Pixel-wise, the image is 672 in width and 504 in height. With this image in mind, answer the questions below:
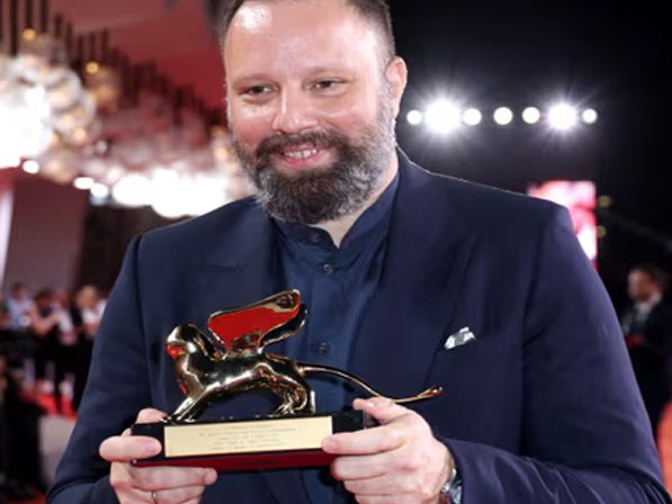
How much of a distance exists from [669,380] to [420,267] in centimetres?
601

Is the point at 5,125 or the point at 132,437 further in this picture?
the point at 5,125

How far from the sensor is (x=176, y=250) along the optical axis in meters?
1.66

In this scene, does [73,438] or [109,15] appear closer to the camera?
[73,438]

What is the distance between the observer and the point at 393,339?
4.79 ft

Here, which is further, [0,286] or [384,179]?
[0,286]

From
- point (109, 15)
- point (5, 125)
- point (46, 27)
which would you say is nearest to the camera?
point (5, 125)

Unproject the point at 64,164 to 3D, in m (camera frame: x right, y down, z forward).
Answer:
(-2.37, -0.76, 9.76)

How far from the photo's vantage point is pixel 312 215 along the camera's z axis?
1528 mm

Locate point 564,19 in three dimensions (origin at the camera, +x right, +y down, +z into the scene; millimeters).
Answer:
(2741, -2788, 13290)

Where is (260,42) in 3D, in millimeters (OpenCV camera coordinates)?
(-98, -272, 1443)

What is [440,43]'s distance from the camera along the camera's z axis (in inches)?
510

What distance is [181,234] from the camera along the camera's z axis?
170cm

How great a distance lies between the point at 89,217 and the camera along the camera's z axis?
820 inches

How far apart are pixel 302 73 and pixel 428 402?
46 cm

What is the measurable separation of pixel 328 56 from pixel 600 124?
1571 cm

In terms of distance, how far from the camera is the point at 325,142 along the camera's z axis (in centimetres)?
147

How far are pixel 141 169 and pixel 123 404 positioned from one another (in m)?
10.3

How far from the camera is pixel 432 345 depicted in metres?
1.46

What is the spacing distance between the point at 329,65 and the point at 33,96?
5618 mm

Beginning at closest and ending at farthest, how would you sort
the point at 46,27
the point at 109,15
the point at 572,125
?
the point at 46,27
the point at 109,15
the point at 572,125

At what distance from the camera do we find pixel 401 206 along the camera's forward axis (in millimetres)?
1615

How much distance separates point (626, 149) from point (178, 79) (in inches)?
387
